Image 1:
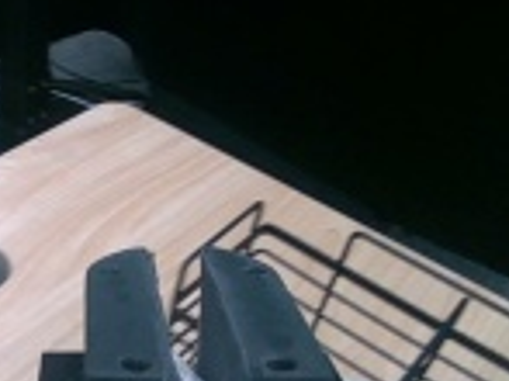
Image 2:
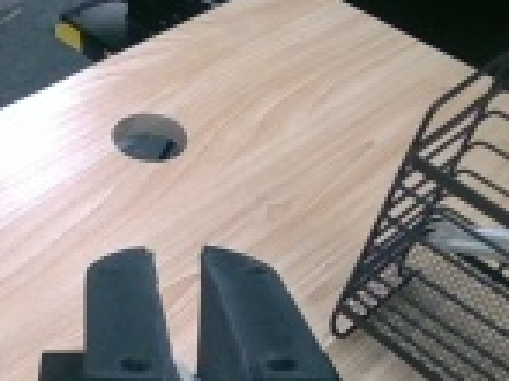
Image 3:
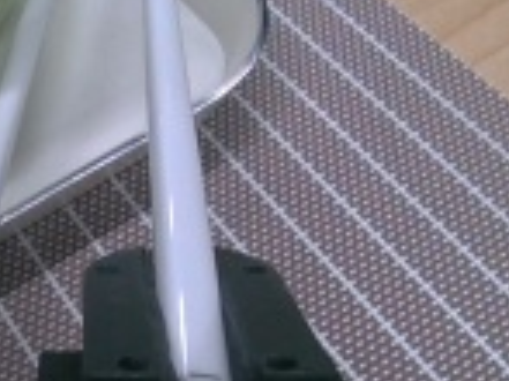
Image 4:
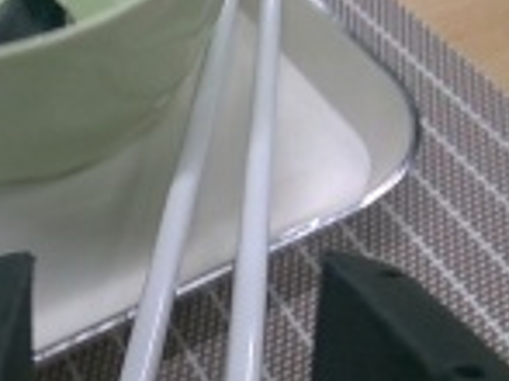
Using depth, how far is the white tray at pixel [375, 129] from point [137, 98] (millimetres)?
Roughly 68 mm.
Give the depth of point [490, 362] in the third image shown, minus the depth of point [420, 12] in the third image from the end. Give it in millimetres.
-1393 mm.
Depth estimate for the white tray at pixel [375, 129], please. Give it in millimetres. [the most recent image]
Roughly 207 mm.
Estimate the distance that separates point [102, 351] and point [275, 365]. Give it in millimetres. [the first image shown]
Roughly 19 mm.
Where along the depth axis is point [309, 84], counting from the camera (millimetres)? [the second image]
Roughly 576 mm.
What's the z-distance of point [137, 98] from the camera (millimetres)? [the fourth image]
Roughly 168 mm.
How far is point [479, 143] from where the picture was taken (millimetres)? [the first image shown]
Roughly 1427 mm.
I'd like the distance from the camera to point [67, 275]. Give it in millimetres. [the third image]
Roughly 161 mm.
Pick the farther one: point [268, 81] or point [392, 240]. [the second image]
Point [268, 81].
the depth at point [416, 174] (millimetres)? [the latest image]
Roughly 209 mm.
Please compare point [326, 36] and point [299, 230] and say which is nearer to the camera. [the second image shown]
Point [299, 230].
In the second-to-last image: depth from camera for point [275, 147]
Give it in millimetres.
Roughly 185 mm.
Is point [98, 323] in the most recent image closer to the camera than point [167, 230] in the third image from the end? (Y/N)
Y.
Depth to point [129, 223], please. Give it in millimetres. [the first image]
Roughly 559 mm.
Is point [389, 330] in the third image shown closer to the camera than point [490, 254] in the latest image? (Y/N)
Y.
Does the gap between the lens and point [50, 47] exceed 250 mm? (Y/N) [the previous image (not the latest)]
N.
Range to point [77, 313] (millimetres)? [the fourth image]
Roughly 174 mm.
